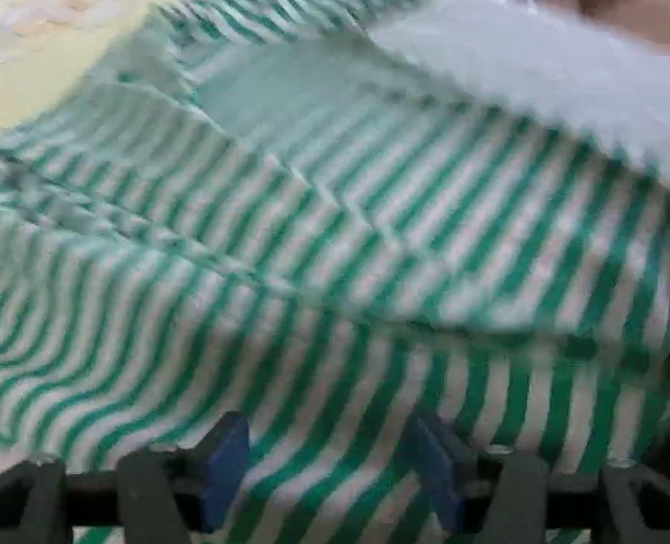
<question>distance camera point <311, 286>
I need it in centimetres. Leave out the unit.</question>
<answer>22.8</answer>
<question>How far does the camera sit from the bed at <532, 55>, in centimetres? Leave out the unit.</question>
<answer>36.0</answer>
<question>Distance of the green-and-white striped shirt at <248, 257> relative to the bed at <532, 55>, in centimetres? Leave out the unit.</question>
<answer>26.0</answer>
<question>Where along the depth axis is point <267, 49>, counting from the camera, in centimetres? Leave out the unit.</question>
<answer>37.5</answer>
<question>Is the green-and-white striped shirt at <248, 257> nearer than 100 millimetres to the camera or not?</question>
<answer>no</answer>
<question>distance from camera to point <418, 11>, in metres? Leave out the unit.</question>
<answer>0.407</answer>
